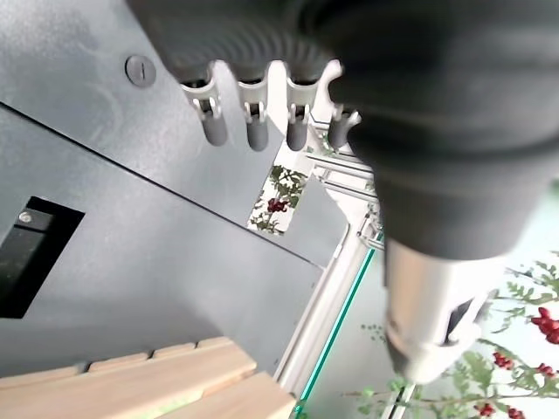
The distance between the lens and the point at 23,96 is 23 cm.
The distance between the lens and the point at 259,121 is 15 cm.
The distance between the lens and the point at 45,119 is 24 cm.
